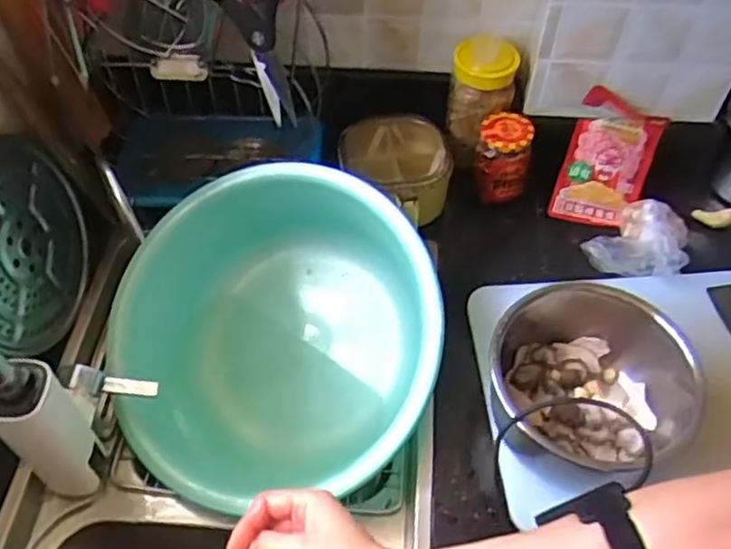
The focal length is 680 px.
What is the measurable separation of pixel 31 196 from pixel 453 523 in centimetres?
56.7

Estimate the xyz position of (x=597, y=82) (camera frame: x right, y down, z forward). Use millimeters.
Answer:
(290, -239, 847)

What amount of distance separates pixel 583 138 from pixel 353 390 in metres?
0.44

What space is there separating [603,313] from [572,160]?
25.5 cm

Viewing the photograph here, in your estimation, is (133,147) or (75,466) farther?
(133,147)

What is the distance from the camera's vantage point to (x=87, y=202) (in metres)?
0.85

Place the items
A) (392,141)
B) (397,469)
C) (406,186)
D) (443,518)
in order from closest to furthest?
(443,518), (397,469), (406,186), (392,141)

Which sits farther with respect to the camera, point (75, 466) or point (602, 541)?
point (75, 466)

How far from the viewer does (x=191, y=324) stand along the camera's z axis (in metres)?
0.85

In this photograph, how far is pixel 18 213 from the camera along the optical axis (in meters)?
0.72

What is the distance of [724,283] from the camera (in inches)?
32.63

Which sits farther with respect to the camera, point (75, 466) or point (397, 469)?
point (397, 469)

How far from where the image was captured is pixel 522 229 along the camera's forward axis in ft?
3.05

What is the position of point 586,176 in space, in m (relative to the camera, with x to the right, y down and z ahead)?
(0.293, -0.130, 0.899)

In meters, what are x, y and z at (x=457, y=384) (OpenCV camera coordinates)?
(0.106, 0.127, 0.784)

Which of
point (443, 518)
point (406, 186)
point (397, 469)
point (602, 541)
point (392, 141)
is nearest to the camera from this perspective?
point (602, 541)

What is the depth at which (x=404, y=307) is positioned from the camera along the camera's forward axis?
805 mm

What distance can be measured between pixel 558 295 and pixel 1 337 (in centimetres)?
57.5

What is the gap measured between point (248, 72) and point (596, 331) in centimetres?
47.7

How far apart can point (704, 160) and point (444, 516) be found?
579 mm

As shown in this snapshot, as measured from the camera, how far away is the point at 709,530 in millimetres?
422

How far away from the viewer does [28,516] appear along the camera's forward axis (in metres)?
0.69

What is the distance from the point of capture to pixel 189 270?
838 millimetres
